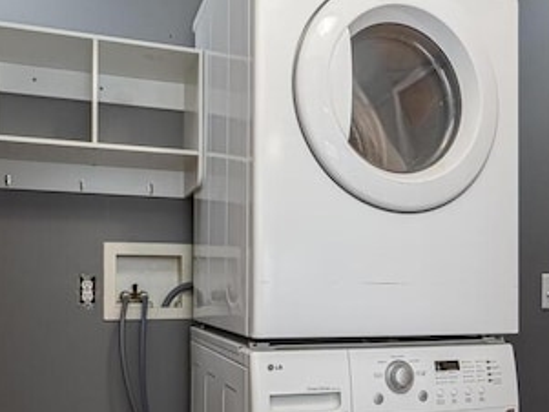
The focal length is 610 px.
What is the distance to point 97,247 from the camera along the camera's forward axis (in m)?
1.98

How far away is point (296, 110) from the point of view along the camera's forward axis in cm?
133

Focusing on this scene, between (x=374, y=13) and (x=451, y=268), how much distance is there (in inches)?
24.0

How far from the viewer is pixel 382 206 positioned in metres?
1.36

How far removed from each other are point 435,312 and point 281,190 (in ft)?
1.52

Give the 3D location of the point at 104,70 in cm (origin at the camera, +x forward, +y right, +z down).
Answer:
(201, -54, -43)

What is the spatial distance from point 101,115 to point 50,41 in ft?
0.97

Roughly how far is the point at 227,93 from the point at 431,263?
25.9 inches

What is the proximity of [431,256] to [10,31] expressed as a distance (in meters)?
1.30

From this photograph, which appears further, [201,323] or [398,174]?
[201,323]

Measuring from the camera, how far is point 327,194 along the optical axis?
133 centimetres

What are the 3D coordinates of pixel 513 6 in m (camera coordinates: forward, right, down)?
(1.55, 0.59, -0.49)

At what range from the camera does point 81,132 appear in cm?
202

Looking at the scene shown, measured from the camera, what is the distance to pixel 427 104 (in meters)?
1.52

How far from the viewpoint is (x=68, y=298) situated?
1.95 m

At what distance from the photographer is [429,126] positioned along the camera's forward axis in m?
1.50

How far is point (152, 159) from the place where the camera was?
6.30ft

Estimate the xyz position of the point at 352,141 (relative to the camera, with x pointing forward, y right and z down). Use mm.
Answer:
(1404, 180, -143)

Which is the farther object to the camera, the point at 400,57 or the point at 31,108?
the point at 31,108

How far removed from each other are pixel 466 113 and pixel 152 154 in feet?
3.00

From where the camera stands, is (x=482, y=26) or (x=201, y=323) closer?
(x=482, y=26)
